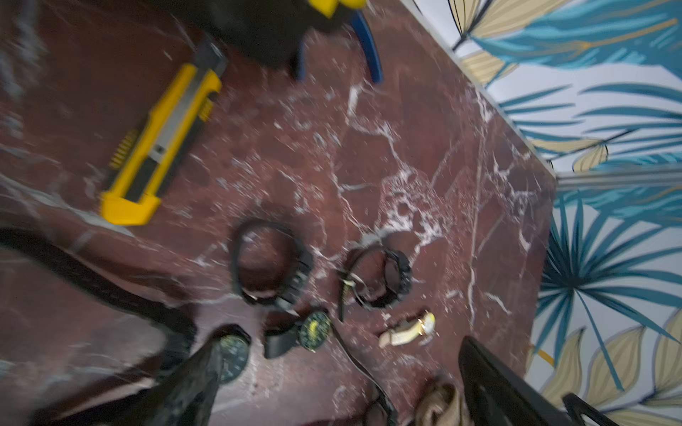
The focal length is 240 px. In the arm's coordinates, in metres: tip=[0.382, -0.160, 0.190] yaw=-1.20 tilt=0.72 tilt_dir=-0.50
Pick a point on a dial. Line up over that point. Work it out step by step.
Dial: pixel (316, 327)
Spot straight below the gripper: (243, 263)
Error right in the image ≈ 0.072 m
Error up in the image ≈ -0.074 m
Image right, in the arm's axes = (cos(yaw), sin(yaw)) = (cos(-1.20), sin(-1.20)) = (0.362, -0.932)
Image up, in the arm's axes = (-sin(yaw), cos(yaw)) = (0.932, 0.362)
Move = error right · image right + error up · image up = 0.072 · (0.362, -0.932) + (-0.074) · (0.932, 0.362) = (-0.043, -0.094) m
Target = tip + move = (0.382, -0.160) + (-0.043, -0.094) = (0.339, -0.254) m
Length of the move = √((-0.043)² + (-0.094)²) = 0.103 m
Lined up to begin with (within 0.02 m)? 0.103 ≥ 0.02, so no
